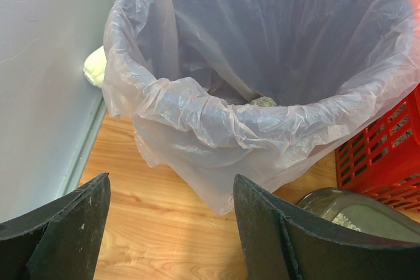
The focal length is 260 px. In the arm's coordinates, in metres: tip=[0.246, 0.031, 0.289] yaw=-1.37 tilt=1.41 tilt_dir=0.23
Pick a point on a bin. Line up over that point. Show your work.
Bin: at (227, 116)
Going straight down, the gripper lands at: (196, 253)
Offset right in the picture ≈ 0.036 m
Offset up in the picture ≈ 0.040 m
Picture right, in the arm's axes = (cos(yaw), sin(yaw)) = (cos(-1.37), sin(-1.37)) = (0.199, -0.980)
Picture up, in the arm's axes = (-sin(yaw), cos(yaw)) = (0.980, 0.199)
Move = offset right × picture right + offset up × picture up = 0.036 × (0.199, -0.980) + 0.040 × (0.980, 0.199) = (0.046, -0.027) m
Target = tip + move = (0.246, 0.031) + (0.046, -0.027) = (0.292, 0.004) m
Length of the move = √(0.046² + (-0.027)²) = 0.053 m
Lined up already (within 0.02 m)? 0.053 ≥ 0.02, so no
